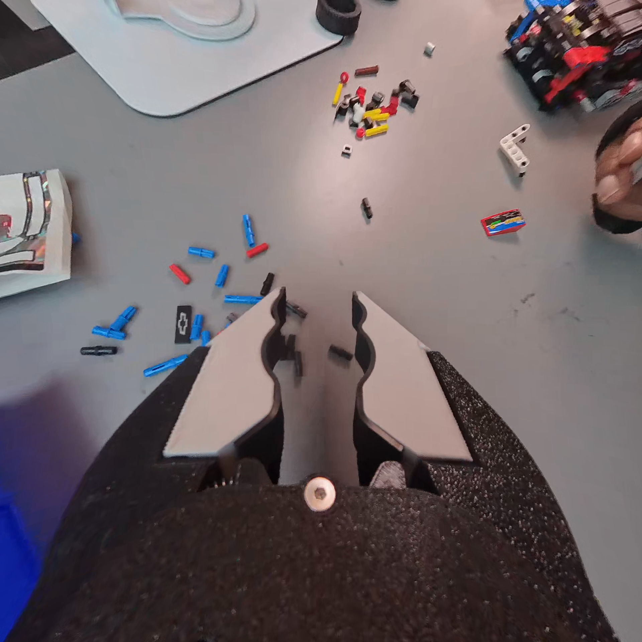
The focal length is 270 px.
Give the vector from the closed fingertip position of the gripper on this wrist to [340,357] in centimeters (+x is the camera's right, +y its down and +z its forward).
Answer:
(1.3, 3.9, 2.6)

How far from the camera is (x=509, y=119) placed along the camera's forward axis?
277 millimetres

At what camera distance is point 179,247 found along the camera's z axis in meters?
0.180

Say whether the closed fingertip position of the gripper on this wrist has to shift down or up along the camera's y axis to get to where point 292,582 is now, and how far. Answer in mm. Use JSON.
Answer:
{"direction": "down", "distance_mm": 54}

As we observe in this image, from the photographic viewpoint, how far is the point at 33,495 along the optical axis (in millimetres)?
131

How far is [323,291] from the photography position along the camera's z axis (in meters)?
0.190

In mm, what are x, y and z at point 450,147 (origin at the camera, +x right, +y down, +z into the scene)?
(120, -162, 251)

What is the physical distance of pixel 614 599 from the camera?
165 mm

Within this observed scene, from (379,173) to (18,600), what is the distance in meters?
0.305

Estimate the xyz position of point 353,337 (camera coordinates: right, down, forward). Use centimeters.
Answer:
(2.2, 1.1, 18.4)

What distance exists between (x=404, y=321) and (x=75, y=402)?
0.203m

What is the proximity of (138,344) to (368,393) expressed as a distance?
14.6cm

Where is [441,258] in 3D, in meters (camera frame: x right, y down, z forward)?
(0.097, -0.050, 0.215)

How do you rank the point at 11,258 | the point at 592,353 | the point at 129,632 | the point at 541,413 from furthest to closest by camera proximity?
1. the point at 592,353
2. the point at 541,413
3. the point at 11,258
4. the point at 129,632

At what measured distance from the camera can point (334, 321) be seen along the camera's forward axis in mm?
185

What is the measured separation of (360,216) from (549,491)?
0.646ft

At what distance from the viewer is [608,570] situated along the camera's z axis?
0.556 feet

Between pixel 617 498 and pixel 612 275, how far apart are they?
182 mm

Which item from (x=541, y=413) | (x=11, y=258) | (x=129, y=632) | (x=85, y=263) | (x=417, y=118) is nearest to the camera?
(x=129, y=632)

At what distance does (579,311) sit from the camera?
22.5 centimetres

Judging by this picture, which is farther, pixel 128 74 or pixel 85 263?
pixel 128 74

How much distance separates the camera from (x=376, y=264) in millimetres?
203

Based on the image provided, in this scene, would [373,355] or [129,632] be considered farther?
[373,355]

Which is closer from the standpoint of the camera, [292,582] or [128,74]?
[292,582]

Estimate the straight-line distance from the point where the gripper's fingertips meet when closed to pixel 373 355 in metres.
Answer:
0.069

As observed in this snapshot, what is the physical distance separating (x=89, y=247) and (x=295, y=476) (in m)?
0.189

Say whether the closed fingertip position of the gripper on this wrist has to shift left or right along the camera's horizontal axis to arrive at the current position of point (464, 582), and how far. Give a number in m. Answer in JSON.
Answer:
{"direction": "right", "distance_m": 0.022}
